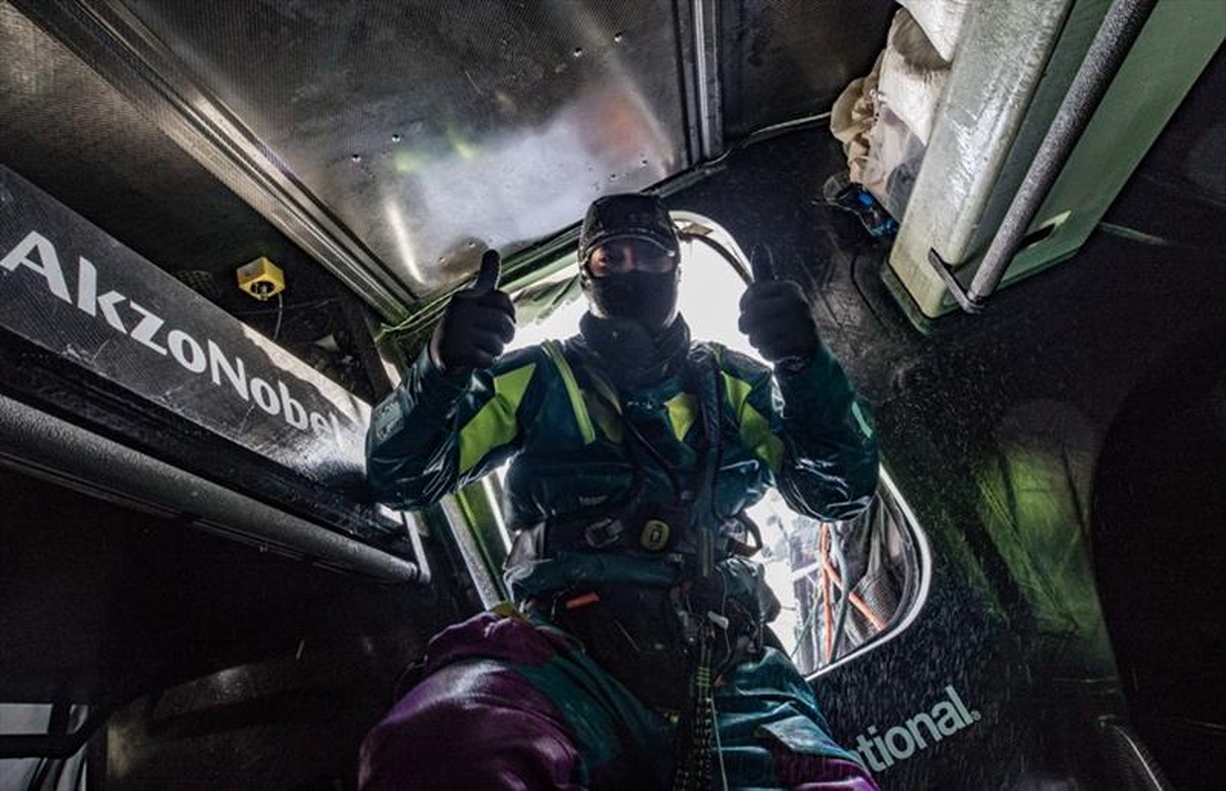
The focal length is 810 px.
What distance separates the black balaclava from the camera?
A: 7 feet B: 3 feet C: 5 feet
=> C
Could you estimate how far the face mask is from the camera?
A: 5 feet B: 8 feet
=> A
Need depth of the teal sailing jacket from the camera.
A: 4 feet B: 3 feet
=> A
From where this photo was taken, how far away is the surface at x=822, y=405?
A: 2 feet B: 4 feet C: 8 feet D: 17 feet
=> B
am i right that the surface at x=627, y=572 is further from camera than the surface at x=8, y=422
A: Yes B: No
=> A
What is the depth value of the surface at x=806, y=212?
A: 6 feet B: 10 feet
=> A
In three-dimensional space, how far apart are the surface at x=806, y=212 and the black balaclava at pixel x=633, y=295?
A: 3 feet B: 2 feet C: 1 foot D: 5 feet
=> B
